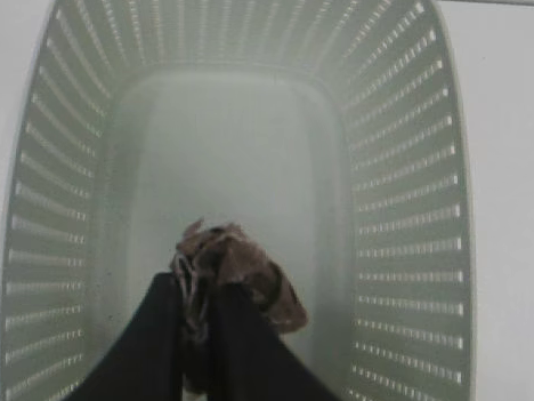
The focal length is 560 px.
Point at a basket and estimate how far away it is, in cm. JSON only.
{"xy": [277, 102], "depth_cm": 28.8}
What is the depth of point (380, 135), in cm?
25.7
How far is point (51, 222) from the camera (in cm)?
22.5
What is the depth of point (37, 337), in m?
0.210
